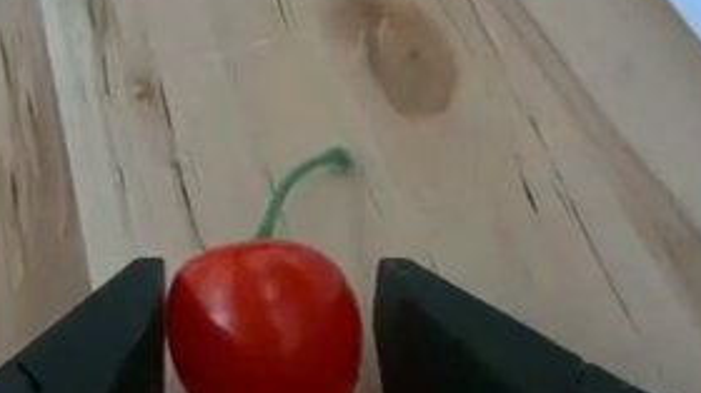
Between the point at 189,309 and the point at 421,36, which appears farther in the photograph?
the point at 421,36

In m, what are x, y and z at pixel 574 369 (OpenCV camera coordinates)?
(0.020, 0.016, 0.078)

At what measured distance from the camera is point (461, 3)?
0.554 feet

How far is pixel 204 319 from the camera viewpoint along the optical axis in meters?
0.092

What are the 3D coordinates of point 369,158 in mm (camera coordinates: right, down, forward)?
(3, -6, 141)

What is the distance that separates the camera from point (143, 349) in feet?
0.264

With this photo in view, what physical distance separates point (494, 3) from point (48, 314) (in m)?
0.108

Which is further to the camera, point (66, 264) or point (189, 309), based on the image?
point (66, 264)

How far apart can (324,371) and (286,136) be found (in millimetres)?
59

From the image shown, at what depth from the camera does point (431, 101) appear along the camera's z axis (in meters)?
0.152

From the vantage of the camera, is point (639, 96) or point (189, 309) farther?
point (639, 96)

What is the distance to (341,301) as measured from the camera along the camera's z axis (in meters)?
0.094

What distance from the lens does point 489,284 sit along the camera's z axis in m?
0.131

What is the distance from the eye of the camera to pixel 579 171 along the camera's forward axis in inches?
5.87

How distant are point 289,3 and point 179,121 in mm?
38

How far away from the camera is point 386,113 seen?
14.8 centimetres

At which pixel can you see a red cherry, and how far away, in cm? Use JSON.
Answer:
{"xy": [261, 339], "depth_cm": 8.9}
